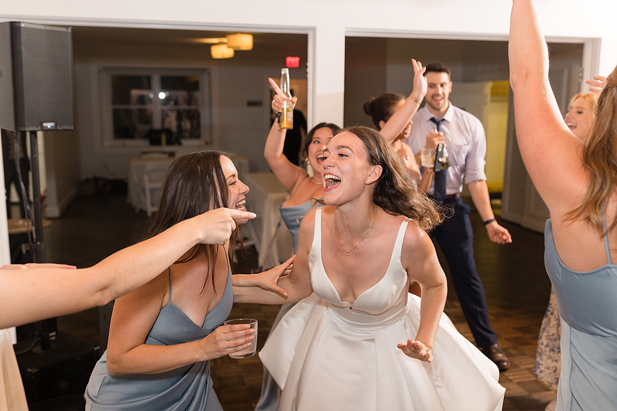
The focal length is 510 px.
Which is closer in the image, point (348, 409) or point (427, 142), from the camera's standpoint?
point (348, 409)

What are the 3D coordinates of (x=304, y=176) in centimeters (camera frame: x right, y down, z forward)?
(-2, -17, 291)

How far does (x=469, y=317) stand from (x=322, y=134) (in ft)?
4.59

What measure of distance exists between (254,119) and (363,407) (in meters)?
9.43

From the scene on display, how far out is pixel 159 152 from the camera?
32.2ft

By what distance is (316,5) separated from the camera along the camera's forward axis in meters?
3.08

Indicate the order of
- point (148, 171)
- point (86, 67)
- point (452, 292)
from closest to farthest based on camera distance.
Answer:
point (452, 292), point (148, 171), point (86, 67)

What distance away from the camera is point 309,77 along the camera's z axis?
3.24m

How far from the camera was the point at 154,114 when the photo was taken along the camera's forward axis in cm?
1102

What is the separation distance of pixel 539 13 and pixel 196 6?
2.20 metres

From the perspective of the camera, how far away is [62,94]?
8.78 feet

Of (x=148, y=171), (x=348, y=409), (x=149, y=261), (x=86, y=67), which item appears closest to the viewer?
(x=149, y=261)

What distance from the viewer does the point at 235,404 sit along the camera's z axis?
2590 mm

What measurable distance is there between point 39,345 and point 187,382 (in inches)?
57.6

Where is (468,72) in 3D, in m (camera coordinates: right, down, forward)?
(2.53, -2.11, 8.06)

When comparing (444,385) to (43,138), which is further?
(43,138)

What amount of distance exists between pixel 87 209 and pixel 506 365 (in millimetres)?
7294

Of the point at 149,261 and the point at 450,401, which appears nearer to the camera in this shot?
the point at 149,261

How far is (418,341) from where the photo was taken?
1676 millimetres

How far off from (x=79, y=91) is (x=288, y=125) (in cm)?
893

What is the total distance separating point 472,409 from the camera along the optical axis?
1803 millimetres

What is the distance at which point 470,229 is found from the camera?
305 cm

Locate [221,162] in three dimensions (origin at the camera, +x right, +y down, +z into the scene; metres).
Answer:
(-0.28, -0.14, 1.63)
